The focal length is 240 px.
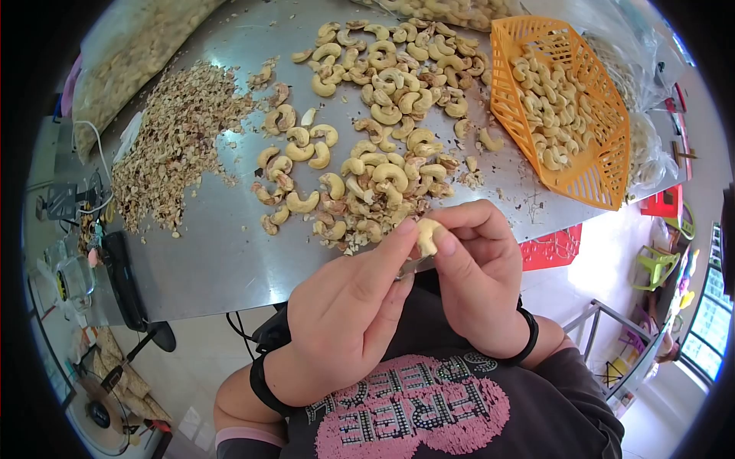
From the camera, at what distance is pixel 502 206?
0.225m

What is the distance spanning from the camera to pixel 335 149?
0.200 m

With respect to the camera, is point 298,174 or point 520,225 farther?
point 520,225

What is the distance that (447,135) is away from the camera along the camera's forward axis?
204 mm

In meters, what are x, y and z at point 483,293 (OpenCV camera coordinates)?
(0.060, 0.030, 0.127)

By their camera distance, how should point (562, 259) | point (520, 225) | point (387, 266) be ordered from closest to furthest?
1. point (387, 266)
2. point (520, 225)
3. point (562, 259)

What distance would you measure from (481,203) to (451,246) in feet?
0.116

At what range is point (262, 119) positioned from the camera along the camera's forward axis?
0.607 feet

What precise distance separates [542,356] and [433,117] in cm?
28.2

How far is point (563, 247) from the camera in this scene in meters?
0.479

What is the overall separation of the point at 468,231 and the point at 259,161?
185 mm

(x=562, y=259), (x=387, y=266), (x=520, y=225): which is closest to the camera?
(x=387, y=266)

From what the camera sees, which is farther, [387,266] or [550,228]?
[550,228]

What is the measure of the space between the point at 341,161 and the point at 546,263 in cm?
56.2

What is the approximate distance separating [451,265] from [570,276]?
1575 millimetres

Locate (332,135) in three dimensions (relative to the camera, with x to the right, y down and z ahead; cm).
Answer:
(-4.4, -9.6, 19.1)

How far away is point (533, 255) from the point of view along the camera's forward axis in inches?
18.97

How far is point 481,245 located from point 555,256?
0.516 m

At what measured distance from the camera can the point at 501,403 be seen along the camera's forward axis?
147mm

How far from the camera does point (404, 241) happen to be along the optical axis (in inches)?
4.37

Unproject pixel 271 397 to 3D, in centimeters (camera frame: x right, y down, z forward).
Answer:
(-10.1, 14.0, 16.4)

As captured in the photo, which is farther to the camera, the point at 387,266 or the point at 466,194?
the point at 466,194

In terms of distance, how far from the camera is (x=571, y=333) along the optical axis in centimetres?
116.0
